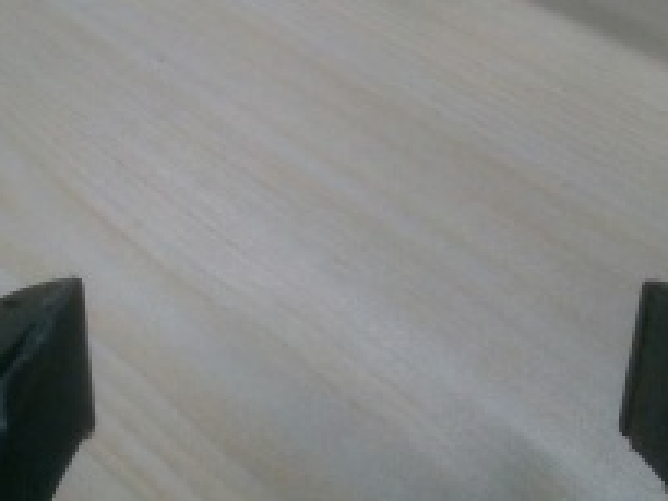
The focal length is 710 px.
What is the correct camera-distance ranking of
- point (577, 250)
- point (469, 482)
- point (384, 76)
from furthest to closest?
point (384, 76)
point (577, 250)
point (469, 482)

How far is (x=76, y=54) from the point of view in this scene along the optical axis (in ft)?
0.57

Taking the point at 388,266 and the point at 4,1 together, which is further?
the point at 4,1

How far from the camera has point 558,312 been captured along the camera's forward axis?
14.0 cm

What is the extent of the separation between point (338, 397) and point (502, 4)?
10.6cm

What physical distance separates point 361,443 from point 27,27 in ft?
0.44

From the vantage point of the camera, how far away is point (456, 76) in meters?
0.17

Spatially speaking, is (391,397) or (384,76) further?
(384,76)

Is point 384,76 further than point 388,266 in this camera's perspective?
Yes

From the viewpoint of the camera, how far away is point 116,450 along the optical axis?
0.423ft

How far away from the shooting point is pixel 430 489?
0.12m

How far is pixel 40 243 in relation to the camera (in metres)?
0.15

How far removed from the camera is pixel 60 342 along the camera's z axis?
8.3cm

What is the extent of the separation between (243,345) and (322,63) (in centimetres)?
7.2

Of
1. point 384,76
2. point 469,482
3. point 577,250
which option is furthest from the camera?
point 384,76

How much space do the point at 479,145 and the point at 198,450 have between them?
0.09 meters

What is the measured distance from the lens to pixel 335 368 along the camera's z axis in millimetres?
136

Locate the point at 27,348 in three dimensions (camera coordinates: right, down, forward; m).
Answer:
(-0.033, 0.011, 0.075)

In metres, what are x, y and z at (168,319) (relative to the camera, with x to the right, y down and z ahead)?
(-0.033, 0.014, 0.141)

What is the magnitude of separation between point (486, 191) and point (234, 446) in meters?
0.07

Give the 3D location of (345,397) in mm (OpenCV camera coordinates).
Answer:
(2, 28, 133)

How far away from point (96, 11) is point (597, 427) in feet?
0.50

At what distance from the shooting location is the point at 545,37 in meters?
0.17
